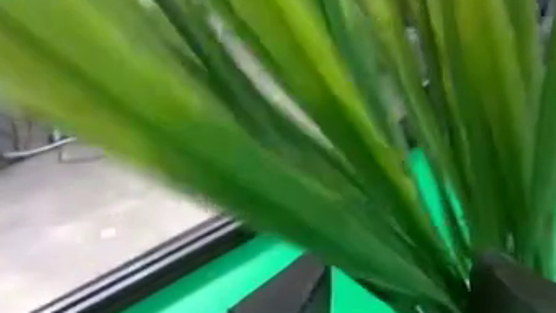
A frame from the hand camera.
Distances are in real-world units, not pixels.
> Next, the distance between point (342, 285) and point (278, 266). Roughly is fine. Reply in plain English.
Straight line: 58 millimetres.
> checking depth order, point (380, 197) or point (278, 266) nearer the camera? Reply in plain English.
Going with point (380, 197).
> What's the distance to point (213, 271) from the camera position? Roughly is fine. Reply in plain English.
417 millimetres, roughly.
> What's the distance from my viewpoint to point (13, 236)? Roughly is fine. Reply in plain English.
I'd estimate 2250 millimetres.
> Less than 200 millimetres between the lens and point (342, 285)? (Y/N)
N
